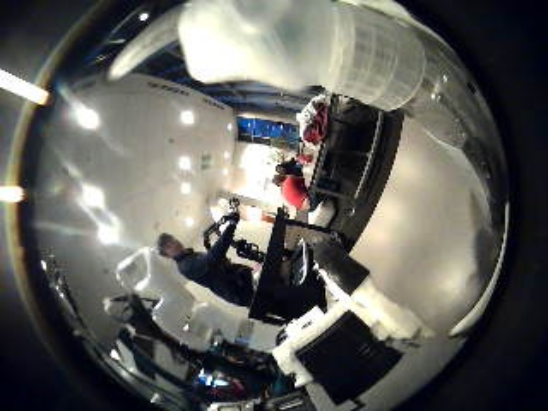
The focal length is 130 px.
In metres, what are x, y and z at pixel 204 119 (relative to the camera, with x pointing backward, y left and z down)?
(-3.745, 2.435, -2.972)

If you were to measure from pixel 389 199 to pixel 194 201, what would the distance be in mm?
5275

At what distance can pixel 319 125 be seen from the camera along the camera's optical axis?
1015mm

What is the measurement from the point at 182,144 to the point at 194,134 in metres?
0.61

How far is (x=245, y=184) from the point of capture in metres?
6.53

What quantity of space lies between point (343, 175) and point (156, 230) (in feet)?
15.58

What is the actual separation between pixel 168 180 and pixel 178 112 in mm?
2033

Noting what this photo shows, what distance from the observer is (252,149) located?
6151 mm

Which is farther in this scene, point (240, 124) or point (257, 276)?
point (240, 124)

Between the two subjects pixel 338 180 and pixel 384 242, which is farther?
pixel 338 180

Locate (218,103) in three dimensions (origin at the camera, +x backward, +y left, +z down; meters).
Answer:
(-3.997, 2.131, -3.850)

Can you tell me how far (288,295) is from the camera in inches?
20.11

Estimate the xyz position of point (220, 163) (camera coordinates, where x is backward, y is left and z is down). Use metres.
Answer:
(-5.435, 2.391, -1.759)

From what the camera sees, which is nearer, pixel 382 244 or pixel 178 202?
pixel 382 244

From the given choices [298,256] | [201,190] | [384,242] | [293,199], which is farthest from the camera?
[201,190]

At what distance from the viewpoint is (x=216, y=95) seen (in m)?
3.79

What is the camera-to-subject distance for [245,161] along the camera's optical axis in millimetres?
6303

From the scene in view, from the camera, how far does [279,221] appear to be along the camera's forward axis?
44.39 inches

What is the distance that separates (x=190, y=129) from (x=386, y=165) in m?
4.82

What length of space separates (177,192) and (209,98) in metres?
3.47

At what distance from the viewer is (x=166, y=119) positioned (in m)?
2.39

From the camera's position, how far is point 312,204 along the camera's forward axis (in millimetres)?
1870

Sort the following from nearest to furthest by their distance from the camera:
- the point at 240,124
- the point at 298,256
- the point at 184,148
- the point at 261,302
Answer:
the point at 261,302 → the point at 298,256 → the point at 184,148 → the point at 240,124
